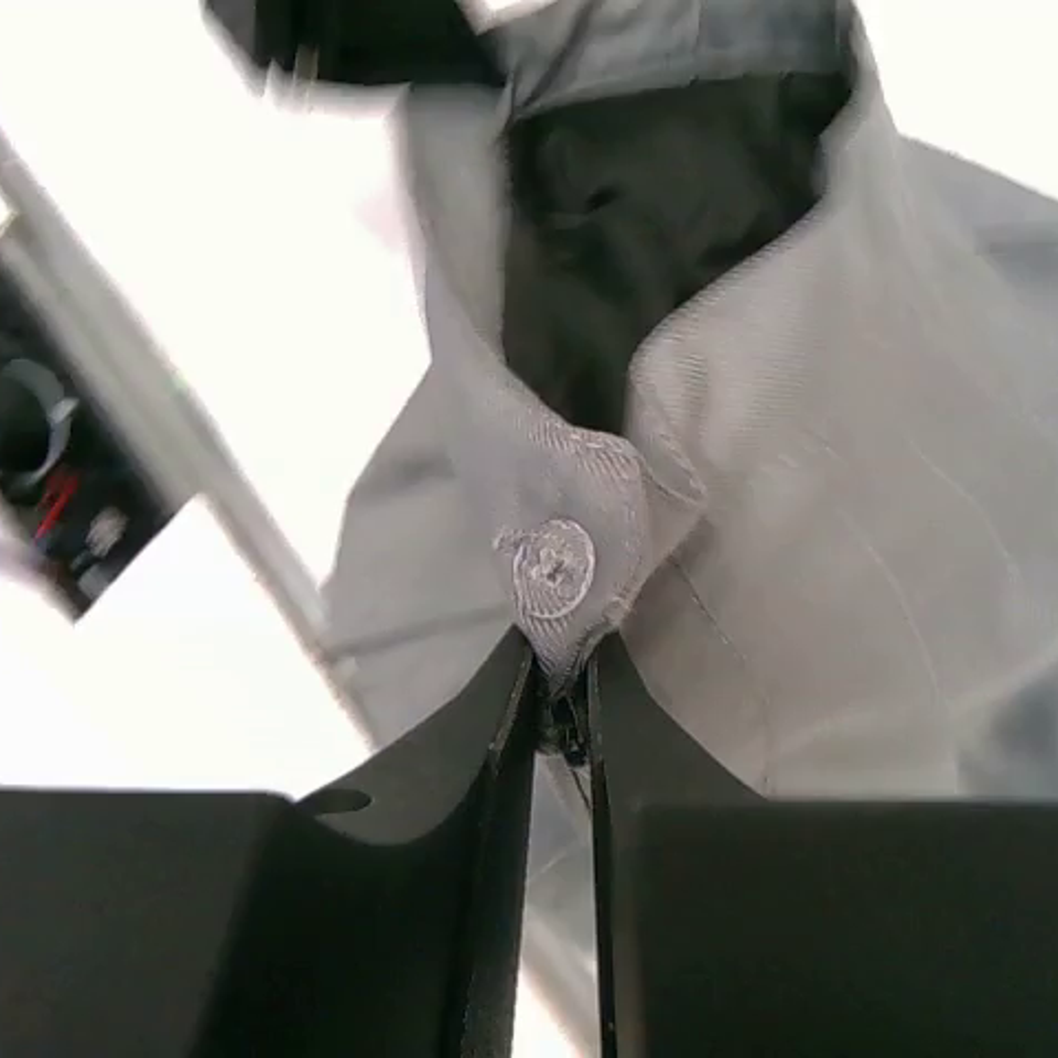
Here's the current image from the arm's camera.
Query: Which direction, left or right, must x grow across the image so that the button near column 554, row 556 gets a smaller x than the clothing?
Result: right
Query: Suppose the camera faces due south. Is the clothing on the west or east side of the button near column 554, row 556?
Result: west
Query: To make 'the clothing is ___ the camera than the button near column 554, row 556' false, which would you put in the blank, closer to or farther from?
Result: closer to
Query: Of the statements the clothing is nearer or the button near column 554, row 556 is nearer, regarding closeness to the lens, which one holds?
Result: the button is nearer
